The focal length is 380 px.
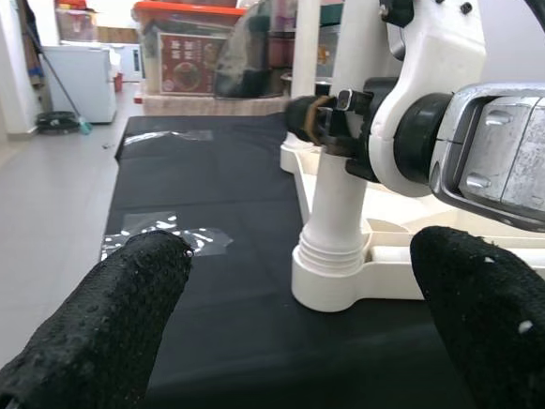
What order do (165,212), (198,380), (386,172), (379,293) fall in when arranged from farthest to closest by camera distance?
(165,212), (379,293), (198,380), (386,172)

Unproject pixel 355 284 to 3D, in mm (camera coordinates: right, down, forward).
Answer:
(65, 63, 300)

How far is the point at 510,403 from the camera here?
0.207ft

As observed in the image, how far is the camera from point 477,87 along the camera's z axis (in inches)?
5.81

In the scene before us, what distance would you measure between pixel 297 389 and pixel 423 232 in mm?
186

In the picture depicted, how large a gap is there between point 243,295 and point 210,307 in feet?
0.099

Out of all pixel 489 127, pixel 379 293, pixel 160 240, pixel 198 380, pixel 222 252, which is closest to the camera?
pixel 160 240

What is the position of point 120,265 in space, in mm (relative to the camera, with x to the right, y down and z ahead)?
(-30, 12, 74)

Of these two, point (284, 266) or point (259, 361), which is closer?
point (259, 361)

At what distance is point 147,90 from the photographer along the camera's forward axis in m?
1.349

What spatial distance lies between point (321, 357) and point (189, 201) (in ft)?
0.970

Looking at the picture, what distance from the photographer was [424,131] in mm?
174

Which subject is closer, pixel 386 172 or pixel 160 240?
pixel 160 240

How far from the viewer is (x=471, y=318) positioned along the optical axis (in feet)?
0.241

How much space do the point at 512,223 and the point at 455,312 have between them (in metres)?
0.070

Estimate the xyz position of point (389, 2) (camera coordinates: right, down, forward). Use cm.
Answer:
(5.9, -10.2, 19.4)

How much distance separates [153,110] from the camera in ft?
4.303

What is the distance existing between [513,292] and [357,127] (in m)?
0.177

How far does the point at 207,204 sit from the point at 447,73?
1.133ft

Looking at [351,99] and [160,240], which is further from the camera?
[351,99]

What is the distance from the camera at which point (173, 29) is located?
1.268 m

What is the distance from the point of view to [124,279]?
0.071 m

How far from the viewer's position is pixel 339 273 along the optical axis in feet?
0.956
